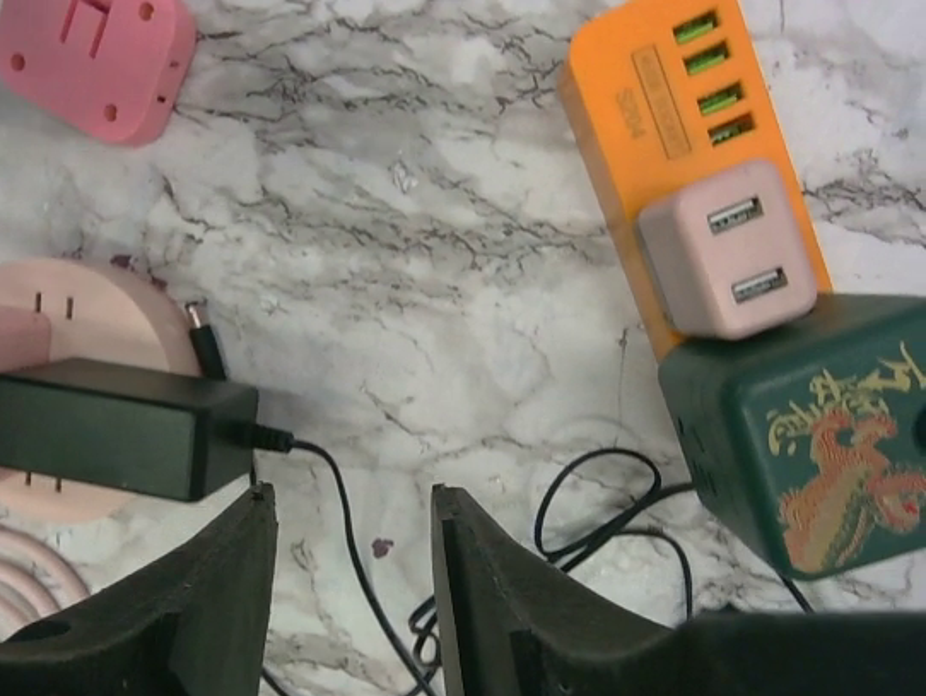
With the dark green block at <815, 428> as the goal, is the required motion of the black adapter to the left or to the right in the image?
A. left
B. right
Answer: B
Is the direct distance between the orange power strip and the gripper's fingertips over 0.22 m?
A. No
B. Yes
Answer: A
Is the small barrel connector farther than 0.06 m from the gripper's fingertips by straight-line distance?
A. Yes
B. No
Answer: A
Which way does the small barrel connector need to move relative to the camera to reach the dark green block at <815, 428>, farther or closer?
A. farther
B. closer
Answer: B
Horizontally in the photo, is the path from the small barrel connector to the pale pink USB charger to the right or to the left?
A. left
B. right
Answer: B
